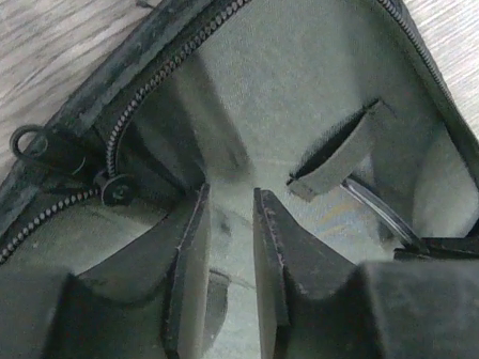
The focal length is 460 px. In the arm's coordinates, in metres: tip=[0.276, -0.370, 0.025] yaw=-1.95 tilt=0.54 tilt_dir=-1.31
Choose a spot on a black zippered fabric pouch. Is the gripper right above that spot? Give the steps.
Black zippered fabric pouch: pixel (269, 89)
Where the gripper would land: (226, 191)
Gap right in the image ~ 0.015 m
Gap up in the image ~ 0.034 m
Image right, in the arm's axes = (cos(yaw), sin(yaw)) = (cos(-1.95), sin(-1.95)) = (-0.370, -0.929)
Image up, in the arm's axes = (-sin(yaw), cos(yaw)) = (0.929, -0.370)
Move = gap right * image right + gap up * image up = 0.015 * (-0.370, -0.929) + 0.034 * (0.929, -0.370) = (0.026, -0.027) m
Target = tip + move = (0.276, -0.370) + (0.026, -0.027) = (0.302, -0.397) m
Length of the move = sqrt(0.026**2 + (-0.027)**2) = 0.037 m
Lined up (within 0.02 m)? 0.037 >= 0.02, so no
